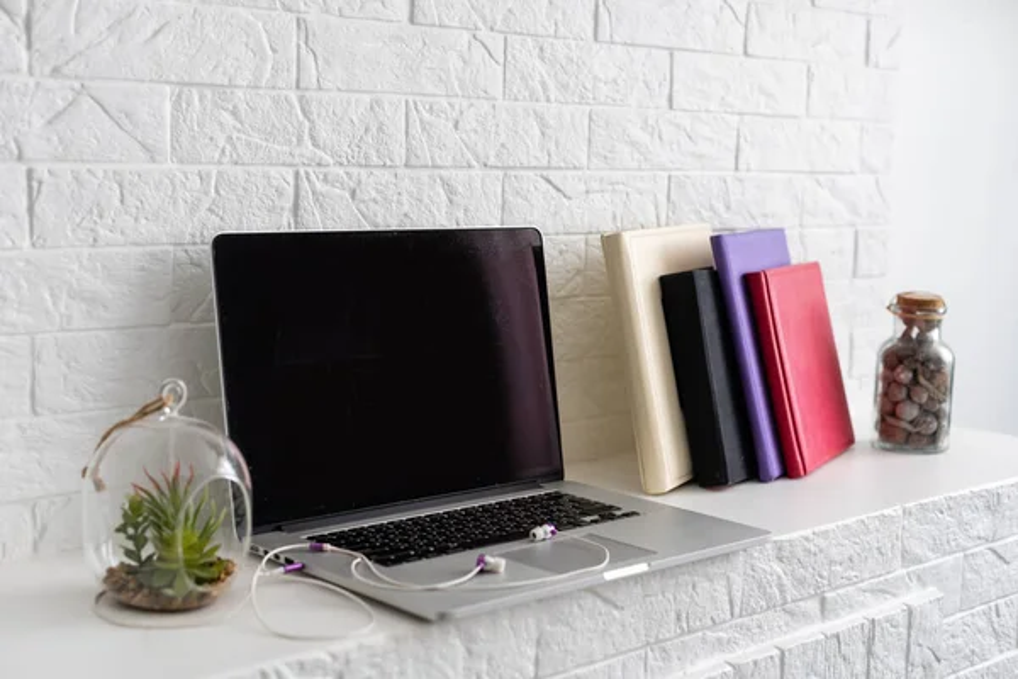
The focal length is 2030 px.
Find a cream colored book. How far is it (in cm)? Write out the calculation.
Pixel: (652, 340)
Endpoints: (648, 231), (655, 493)
Span in pixels = √((655 − 648)² + (493 − 231)²) = 262 px
Actual span ≈ 22.8 cm
Distance = focal length × actual span ÷ span in pixels = 2030 × 22.8 ÷ 262 = 176.7 cm
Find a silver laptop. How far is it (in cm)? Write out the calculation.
Pixel: (421, 416)
Endpoints: (212, 253), (635, 574)
Span in pixels = √((635 − 212)² + (574 − 253)²) = 531 px
Actual span ≈ 42.7 cm
Distance = focal length × actual span ÷ span in pixels = 2030 × 42.7 ÷ 531 = 163.2 cm
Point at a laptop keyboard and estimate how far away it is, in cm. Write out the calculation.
Pixel: (469, 527)
Endpoints: (313, 540), (638, 513)
Span in pixels = √((638 − 313)² + (540 − 513)²) = 326 px
Actual span ≈ 25.8 cm
Distance = focal length × actual span ÷ span in pixels = 2030 × 25.8 ÷ 326 = 160.7 cm
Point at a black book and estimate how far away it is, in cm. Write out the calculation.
Pixel: (708, 377)
Endpoints: (686, 272), (728, 484)
Span in pixels = √((728 − 686)² + (484 − 272)²) = 216 px
Actual span ≈ 19.0 cm
Distance = focal length × actual span ÷ span in pixels = 2030 × 19.0 ÷ 216 = 178.6 cm
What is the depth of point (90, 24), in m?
1.535
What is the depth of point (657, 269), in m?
1.805
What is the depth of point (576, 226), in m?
1.860
